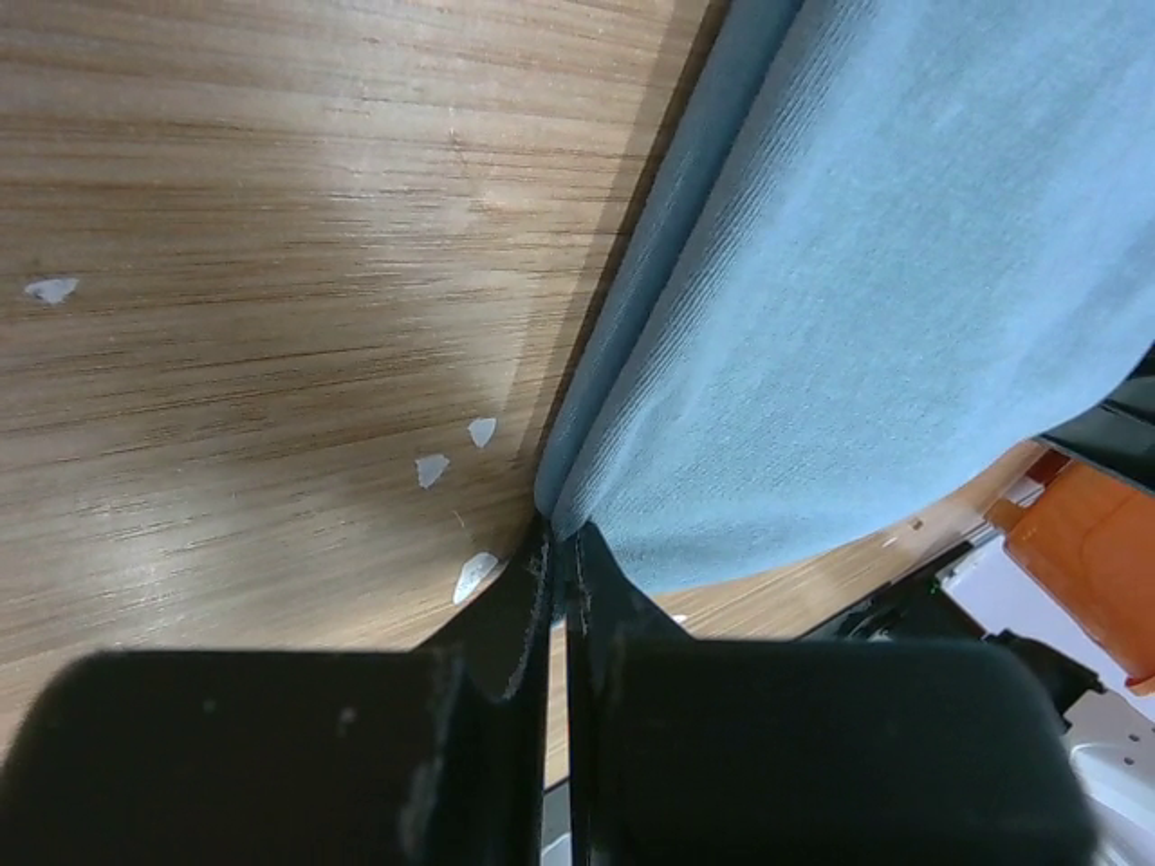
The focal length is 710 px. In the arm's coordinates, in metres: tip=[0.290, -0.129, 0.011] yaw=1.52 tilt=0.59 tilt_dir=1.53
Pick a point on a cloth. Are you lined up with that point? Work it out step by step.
Cloth: at (888, 275)
Spot straight below the gripper: (555, 514)
Gap right in the picture ≈ 0.071 m
Gap up in the picture ≈ 0.040 m
Picture right, in the arm's axes = (cos(yaw), sin(yaw)) = (cos(1.52), sin(1.52)) = (0.051, 0.999)
Picture up, in the arm's axes = (-sin(yaw), cos(yaw)) = (-0.999, 0.051)
Move = gap right · picture right + gap up · picture up = 0.071 · (0.051, 0.999) + 0.040 · (-0.999, 0.051) = (-0.036, 0.073) m
New position = tip + move = (0.290, -0.129) + (-0.036, 0.073) = (0.254, -0.056) m
Distance to move = √((-0.036)² + 0.073²) = 0.081 m
Lined up (within 0.02 m)? 0.081 ≥ 0.02, so no
